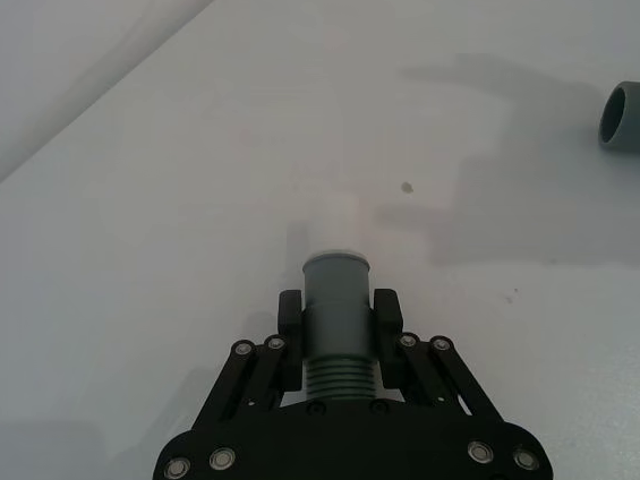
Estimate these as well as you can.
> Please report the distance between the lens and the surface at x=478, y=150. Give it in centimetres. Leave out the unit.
21.2
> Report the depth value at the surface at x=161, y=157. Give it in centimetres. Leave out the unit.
20.3
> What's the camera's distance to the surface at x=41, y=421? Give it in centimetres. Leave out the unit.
14.6
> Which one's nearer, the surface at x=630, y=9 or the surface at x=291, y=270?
surface at x=291, y=270
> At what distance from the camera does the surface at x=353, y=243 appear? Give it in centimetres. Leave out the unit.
17.8
